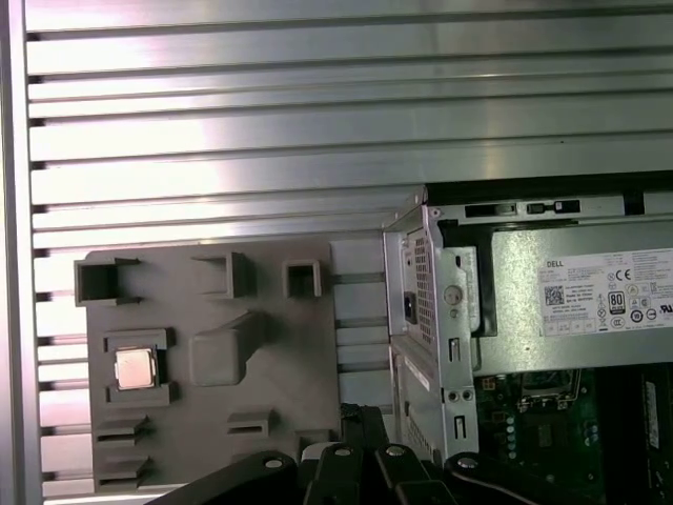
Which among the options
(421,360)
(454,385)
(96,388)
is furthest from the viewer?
(96,388)

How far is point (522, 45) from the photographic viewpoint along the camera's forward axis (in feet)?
1.28

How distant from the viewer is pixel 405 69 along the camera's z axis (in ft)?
1.27

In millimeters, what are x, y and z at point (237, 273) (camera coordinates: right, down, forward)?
(-83, 13, 346)

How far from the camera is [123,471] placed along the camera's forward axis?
340 mm

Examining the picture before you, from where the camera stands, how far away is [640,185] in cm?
21.3

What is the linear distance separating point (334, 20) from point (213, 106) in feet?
0.46

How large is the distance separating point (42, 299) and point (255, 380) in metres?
0.21

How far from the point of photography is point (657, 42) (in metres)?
0.39

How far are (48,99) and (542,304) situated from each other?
442 millimetres

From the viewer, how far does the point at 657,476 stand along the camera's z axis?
1.119 ft

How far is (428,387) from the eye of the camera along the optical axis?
0.750 ft

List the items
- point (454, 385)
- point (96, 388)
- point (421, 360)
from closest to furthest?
point (454, 385) < point (421, 360) < point (96, 388)

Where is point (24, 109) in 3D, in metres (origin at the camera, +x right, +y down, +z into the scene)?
(-0.287, -0.136, 0.378)

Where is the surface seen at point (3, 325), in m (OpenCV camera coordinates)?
(-0.300, 0.061, 0.371)

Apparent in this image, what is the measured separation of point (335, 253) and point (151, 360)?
7.24 inches

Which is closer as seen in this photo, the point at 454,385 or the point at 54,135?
the point at 454,385

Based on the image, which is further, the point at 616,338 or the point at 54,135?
the point at 54,135

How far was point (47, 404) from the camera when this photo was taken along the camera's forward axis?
14.53 inches

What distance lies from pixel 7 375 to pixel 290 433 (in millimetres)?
259

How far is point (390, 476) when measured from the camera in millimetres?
98

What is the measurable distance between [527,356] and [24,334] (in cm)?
41.3
